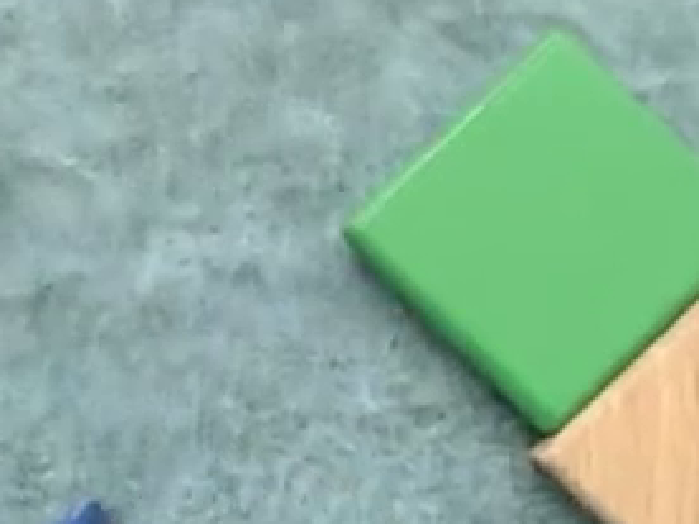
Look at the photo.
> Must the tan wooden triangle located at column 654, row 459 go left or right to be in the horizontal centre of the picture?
Left.
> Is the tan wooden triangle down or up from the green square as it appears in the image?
Down.
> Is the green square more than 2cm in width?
Yes.
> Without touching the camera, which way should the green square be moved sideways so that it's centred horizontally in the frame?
Left.
